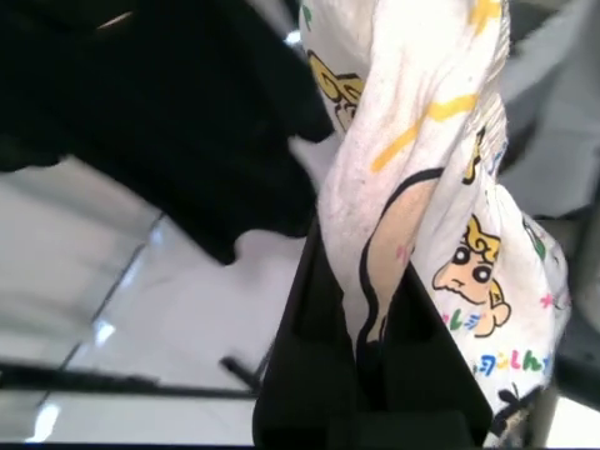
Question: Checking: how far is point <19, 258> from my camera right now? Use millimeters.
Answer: 1190 millimeters.

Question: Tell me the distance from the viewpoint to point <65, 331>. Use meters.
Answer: 1.40 meters.

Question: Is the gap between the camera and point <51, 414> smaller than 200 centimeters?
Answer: Yes.

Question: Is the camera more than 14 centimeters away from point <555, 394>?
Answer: Yes.

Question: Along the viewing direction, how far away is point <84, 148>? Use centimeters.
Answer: 61 centimeters.

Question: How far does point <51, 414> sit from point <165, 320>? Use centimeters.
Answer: 51 centimeters.

